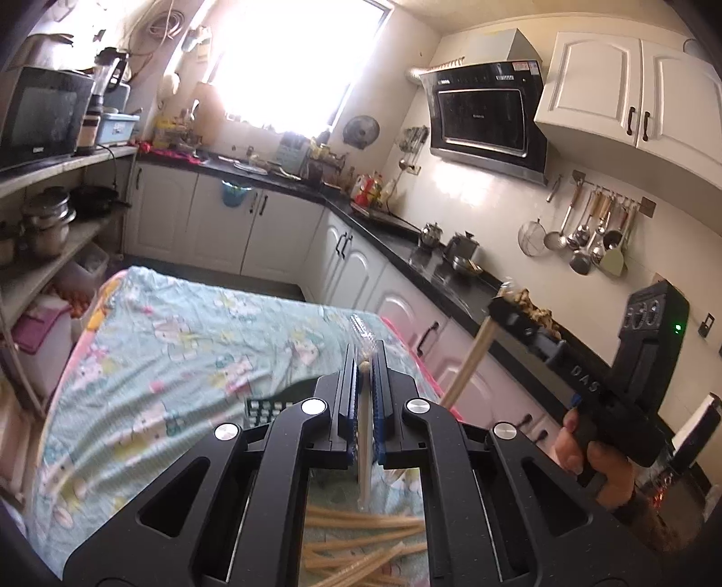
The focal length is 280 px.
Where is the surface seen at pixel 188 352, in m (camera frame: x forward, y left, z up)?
(0.433, 0.317, -0.119)

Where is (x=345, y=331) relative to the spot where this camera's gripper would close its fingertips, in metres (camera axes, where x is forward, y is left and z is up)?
(0.594, 0.038, -0.078)

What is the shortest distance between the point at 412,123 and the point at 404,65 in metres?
0.609

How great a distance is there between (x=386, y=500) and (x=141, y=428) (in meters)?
0.371

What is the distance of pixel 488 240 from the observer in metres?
1.305

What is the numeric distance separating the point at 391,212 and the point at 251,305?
1.616 m

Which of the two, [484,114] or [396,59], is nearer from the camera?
[484,114]

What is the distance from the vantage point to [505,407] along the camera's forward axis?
0.567 metres

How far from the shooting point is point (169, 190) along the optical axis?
1258mm

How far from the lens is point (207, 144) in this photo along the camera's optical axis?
1.620 metres

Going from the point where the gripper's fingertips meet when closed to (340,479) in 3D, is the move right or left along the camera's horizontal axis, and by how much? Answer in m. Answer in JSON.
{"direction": "left", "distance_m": 0.030}

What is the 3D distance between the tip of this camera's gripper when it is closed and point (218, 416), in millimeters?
350

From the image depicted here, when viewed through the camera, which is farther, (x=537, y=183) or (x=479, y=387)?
(x=537, y=183)

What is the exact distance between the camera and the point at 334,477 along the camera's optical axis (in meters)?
0.340

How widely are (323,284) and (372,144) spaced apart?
134.8 cm

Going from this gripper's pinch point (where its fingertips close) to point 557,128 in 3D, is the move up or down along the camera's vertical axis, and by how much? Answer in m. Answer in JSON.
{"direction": "up", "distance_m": 0.637}

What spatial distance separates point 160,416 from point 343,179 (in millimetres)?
2097

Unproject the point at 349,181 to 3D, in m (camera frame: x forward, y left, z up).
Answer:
(2.126, 0.088, 0.858)

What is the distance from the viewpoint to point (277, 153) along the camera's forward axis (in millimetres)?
1899

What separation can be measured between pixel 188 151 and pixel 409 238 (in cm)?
147.1

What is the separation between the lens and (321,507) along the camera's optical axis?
0.289m

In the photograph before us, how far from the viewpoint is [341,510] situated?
0.295 m

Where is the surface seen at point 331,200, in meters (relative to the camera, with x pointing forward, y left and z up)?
(1.693, 0.180, 0.551)

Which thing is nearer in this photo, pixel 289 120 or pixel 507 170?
pixel 507 170

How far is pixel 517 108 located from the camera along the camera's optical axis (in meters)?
0.924

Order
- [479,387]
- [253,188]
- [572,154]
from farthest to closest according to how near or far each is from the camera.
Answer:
[253,188]
[572,154]
[479,387]

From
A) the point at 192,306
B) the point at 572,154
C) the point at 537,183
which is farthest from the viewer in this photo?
the point at 537,183
